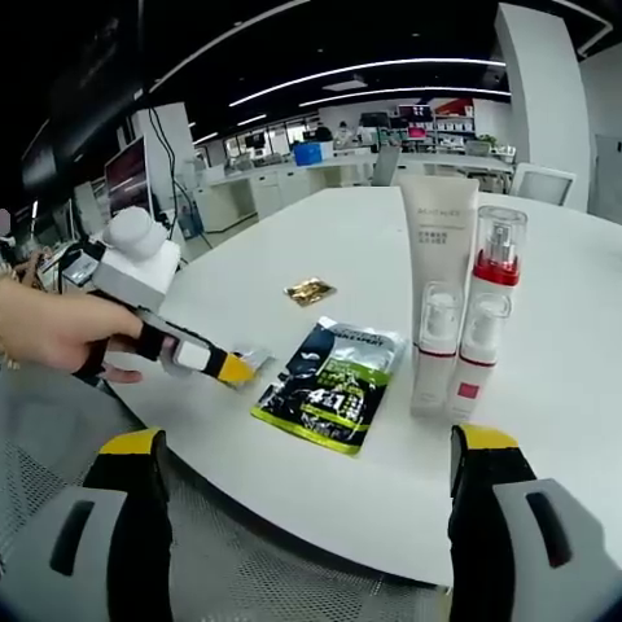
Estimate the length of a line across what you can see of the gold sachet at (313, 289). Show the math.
Real span ≈ 6.5 cm
Edge pixels: (292, 298), (329, 283)
Span in pixels = √((329 − 292)² + (298 − 283)²) = 40 px
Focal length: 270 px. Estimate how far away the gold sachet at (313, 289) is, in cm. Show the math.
Depth = focal length × real span / span in pixels = 270 × 6.5 / 40 = 43.9 cm
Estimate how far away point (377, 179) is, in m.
1.915
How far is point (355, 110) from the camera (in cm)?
453.0
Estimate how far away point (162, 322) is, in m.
0.198
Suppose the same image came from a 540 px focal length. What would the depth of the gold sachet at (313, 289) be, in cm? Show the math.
Depth = focal length × real span / span in pixels = 540 × 6.5 / 40 = 87.8 cm
